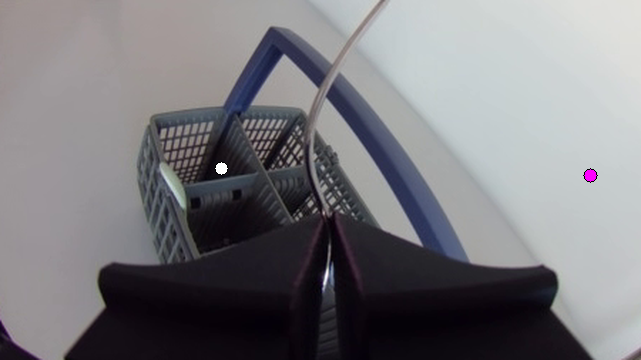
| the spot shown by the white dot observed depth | 285 millimetres |
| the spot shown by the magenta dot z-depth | 503 millimetres |
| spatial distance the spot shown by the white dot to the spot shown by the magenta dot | 683 millimetres |
